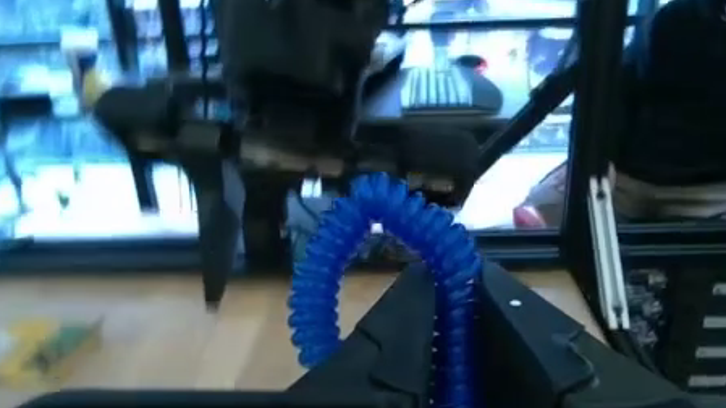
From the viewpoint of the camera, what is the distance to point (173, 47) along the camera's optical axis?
1.143 meters

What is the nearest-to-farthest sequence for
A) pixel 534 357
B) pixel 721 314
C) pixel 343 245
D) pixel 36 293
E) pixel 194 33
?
pixel 534 357 < pixel 343 245 < pixel 721 314 < pixel 36 293 < pixel 194 33

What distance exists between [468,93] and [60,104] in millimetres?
1463

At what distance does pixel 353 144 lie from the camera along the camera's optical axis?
0.265m

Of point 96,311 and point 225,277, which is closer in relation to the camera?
point 225,277

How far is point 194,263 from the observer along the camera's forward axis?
63.3 cm

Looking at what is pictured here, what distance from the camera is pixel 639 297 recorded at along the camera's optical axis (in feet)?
1.919

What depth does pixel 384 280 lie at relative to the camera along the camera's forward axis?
23.40 inches

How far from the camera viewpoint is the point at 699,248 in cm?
56.1

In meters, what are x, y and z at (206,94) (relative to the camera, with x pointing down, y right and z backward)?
(-0.055, -0.078, -0.266)

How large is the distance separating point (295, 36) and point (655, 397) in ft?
0.681

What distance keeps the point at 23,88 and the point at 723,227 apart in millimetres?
2086

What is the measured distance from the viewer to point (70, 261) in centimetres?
66.1

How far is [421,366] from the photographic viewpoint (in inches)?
2.54

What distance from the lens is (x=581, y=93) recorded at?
504mm

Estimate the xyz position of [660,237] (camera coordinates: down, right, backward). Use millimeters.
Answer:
(39, 352, -593)

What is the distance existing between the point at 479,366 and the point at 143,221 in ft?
2.442

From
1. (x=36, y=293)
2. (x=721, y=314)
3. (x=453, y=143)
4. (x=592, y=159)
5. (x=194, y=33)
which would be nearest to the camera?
(x=453, y=143)

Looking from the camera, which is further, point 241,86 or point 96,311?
point 96,311

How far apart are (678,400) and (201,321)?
21.84 inches

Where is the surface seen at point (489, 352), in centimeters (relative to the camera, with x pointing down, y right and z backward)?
(2.4, 2.1, -8.4)

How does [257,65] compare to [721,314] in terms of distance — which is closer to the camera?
[257,65]

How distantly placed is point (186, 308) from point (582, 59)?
481 mm
